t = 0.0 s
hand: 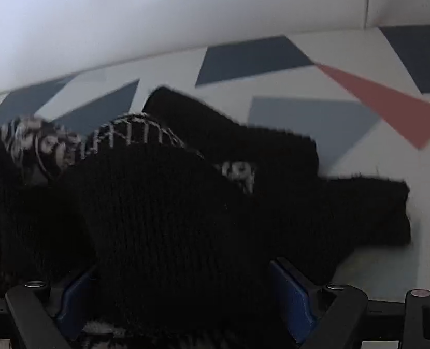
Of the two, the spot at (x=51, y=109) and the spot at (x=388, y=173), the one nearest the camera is the spot at (x=388, y=173).
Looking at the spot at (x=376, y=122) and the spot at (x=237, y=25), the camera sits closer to the spot at (x=376, y=122).
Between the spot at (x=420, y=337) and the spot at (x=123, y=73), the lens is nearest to the spot at (x=420, y=337).
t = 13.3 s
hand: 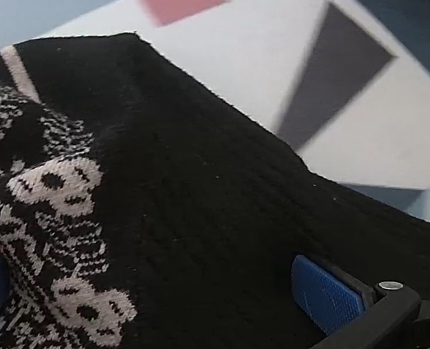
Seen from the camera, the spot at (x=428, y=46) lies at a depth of 28.0 cm.
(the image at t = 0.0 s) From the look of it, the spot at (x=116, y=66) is 43.0 cm from the camera.
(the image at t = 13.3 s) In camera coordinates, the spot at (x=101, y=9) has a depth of 25.2 cm.
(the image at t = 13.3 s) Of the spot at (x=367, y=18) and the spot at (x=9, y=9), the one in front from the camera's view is the spot at (x=9, y=9).
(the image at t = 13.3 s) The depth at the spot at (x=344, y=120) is 22.5 cm.
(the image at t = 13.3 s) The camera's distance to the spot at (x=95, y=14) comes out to 24.9 cm.
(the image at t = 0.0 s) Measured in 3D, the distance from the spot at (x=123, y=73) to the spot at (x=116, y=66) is 2.6 cm.
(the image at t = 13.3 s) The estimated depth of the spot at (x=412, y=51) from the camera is 27.2 cm.
